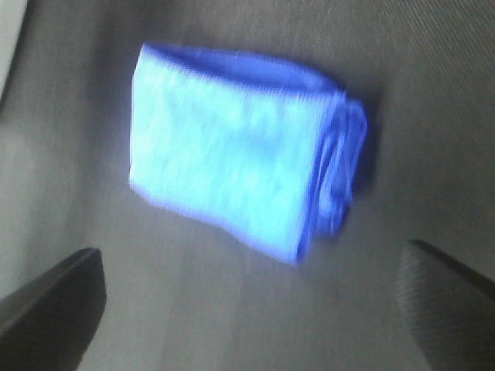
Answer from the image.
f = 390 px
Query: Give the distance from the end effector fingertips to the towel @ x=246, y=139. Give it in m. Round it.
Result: That's about 0.14 m.
